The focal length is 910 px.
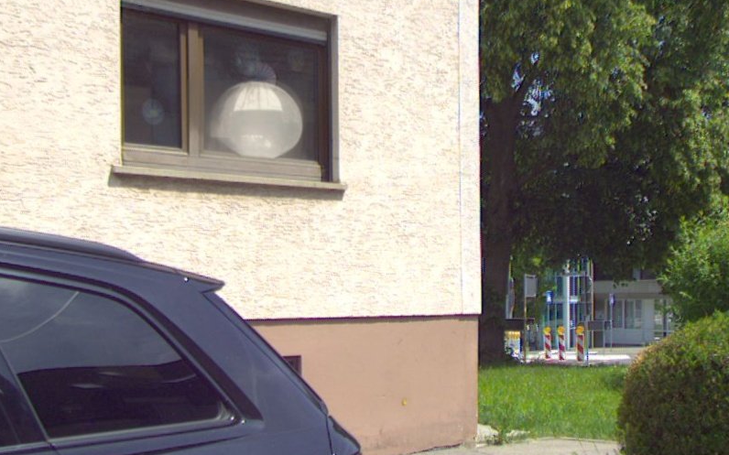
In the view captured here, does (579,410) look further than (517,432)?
Yes

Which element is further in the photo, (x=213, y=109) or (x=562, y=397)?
(x=562, y=397)

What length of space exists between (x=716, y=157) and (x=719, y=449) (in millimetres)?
12209

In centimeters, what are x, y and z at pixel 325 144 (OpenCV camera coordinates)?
(-33, -65, 765)

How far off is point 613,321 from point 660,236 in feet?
118

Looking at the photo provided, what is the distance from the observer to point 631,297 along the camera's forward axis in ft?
193

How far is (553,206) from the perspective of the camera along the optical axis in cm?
2108

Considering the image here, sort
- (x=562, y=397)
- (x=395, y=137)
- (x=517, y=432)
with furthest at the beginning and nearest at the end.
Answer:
(x=562, y=397), (x=517, y=432), (x=395, y=137)

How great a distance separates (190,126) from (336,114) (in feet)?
4.53

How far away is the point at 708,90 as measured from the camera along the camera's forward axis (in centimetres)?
1777

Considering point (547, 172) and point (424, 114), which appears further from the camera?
point (547, 172)

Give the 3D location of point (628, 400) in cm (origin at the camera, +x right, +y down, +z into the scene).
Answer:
(188, 120, 668)

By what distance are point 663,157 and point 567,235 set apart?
2.71 metres

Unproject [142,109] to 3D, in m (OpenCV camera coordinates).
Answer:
(-0.56, -0.29, 2.28)

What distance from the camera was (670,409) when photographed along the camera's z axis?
616cm

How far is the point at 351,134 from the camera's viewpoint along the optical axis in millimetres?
7717

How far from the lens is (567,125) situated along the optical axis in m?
17.4

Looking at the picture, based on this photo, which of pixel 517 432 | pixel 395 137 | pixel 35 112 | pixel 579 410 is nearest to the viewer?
pixel 35 112

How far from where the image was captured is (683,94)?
687 inches

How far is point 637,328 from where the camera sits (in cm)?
5826

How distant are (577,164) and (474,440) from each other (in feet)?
35.2

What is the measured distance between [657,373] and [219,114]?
144 inches

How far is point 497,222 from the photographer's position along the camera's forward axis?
1951 cm
